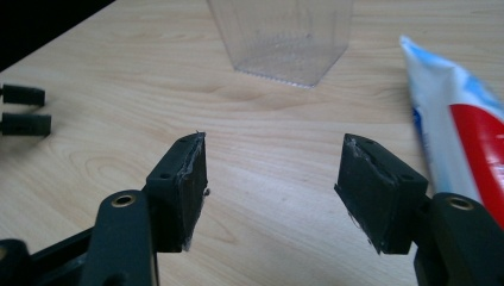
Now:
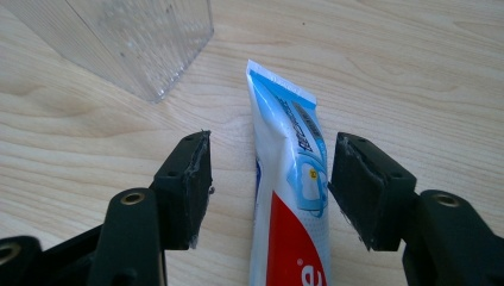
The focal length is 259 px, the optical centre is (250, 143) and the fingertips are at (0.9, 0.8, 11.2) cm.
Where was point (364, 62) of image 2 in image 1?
[495, 47]
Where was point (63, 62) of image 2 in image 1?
[236, 73]
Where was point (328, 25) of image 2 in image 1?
[449, 30]
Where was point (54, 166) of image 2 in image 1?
[238, 128]
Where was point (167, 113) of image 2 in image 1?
[322, 93]
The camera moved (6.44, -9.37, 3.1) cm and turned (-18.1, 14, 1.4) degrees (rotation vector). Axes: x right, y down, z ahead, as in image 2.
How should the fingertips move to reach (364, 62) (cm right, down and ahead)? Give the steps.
Match in image 1: (495, 47)
Lens distortion: small
Without the rotation = (495, 47) rotated by (18.1, -14, -1.4) degrees = (422, -37)
Shift in y = -37 - 62 = -99 px
Pixels from centre = -37 - 143 = -180 px
Depth = (focal length * move down - pixels from centre * move ahead) / shift = (259 * (-9.37) - (-180) * 3.1) / (-99) = (-2426.83 - (-558)) / (-99) = -1868.83 / (-99) = 18.9 cm
Right of the camera = (x - centre x) * depth / focal length = (364 - 250) * 18.9 / 259 = 8.3 cm
Down from the camera = (y - centre y) * depth / focal length = (62 - 143) * 18.9 / 259 = -5.9 cm
From the fingertips = (right, down, depth) - fingertips = (8.3, -5.9, 18.9) - (0.9, 0.8, 11.2) = (7.4, -6.7, 7.7) cm
Between the fingers? no
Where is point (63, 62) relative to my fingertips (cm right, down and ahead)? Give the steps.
Match in image 1: (236, 73)
Lens distortion: small
Without the rotation = (236, 73) rotated by (18.1, -14, -1.4) degrees = (159, -32)
Shift in x = 159 - 63 = 96 px
Pixels from centre = 159 - 250 = -91 px
Depth = (focal length * move right - pixels from centre * move ahead) / shift = (259 * 6.44 - (-91) * 3.1) / 96 = (1667.96 - (-282.1)) / 96 = 1950.06 / 96 = 20.3 cm
Right of the camera: about -14.9 cm
Down from the camera: about -6.4 cm
From the fingertips = (right, down, depth) - fingertips = (-14.9, -6.4, 20.3) - (0.9, 0.8, 11.2) = (-15.8, -7.2, 9.1) cm
Between the fingers? no
